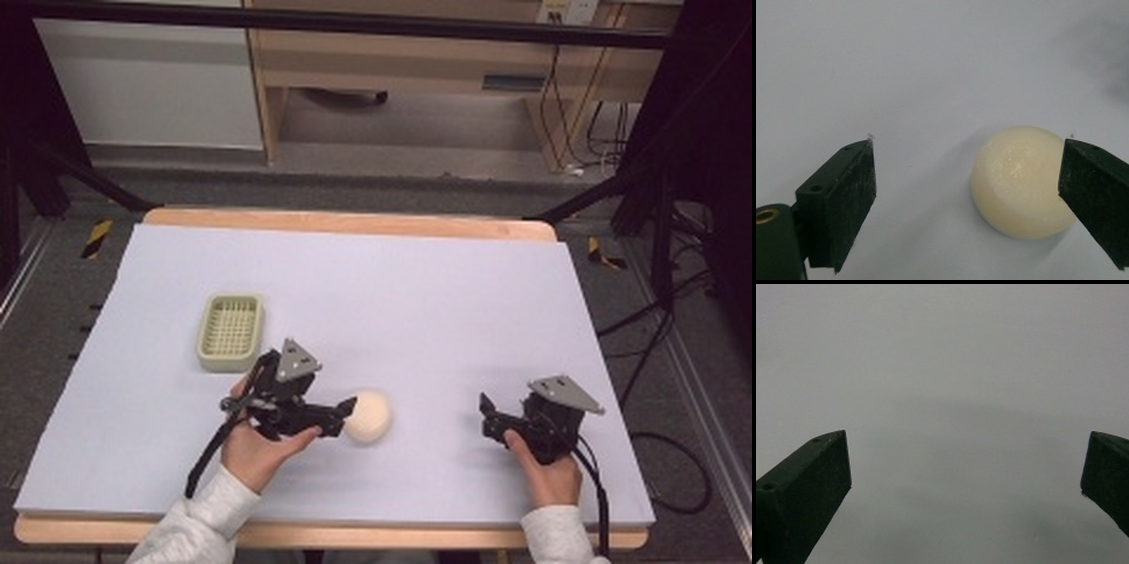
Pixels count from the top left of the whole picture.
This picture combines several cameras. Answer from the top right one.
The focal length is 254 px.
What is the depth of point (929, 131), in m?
0.19
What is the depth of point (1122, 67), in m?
0.25
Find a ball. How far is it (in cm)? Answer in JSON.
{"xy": [1021, 180], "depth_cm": 13.6}
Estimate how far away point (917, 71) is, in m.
0.23
